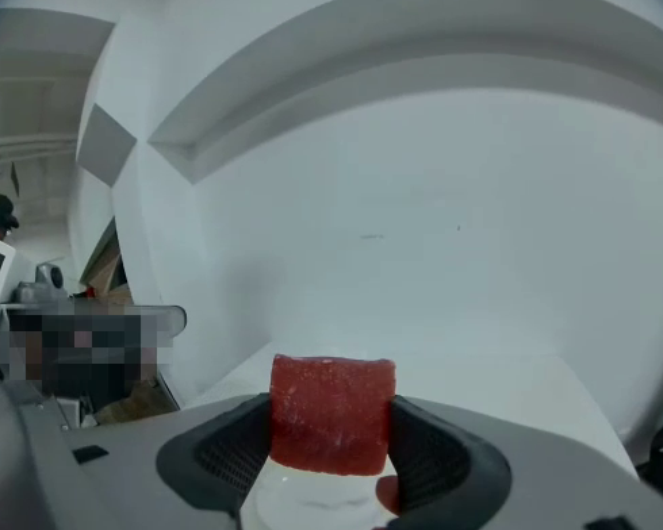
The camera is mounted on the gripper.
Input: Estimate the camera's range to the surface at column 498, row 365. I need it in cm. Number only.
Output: 31.4
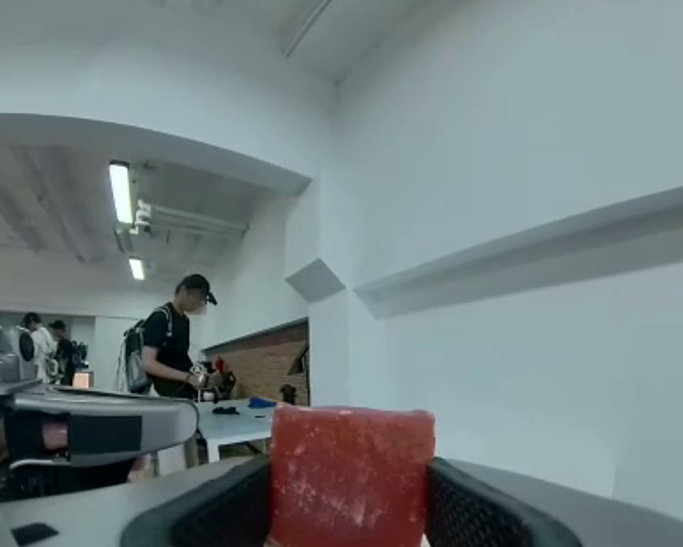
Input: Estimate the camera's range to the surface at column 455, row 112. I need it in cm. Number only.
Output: 100.4
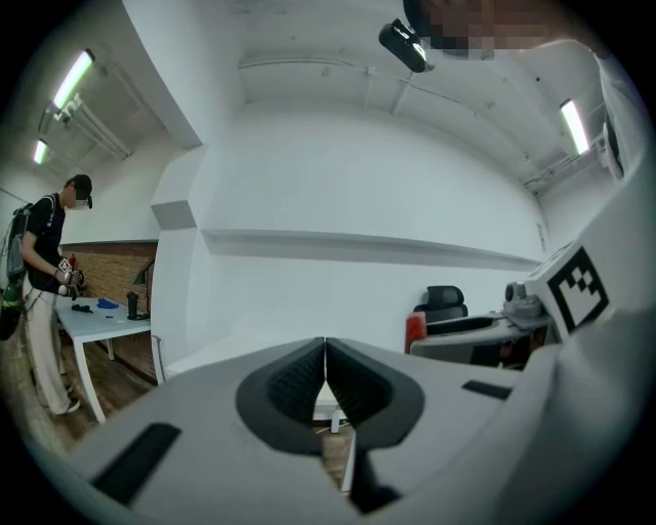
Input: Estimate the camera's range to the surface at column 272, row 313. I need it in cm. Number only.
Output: 100.5
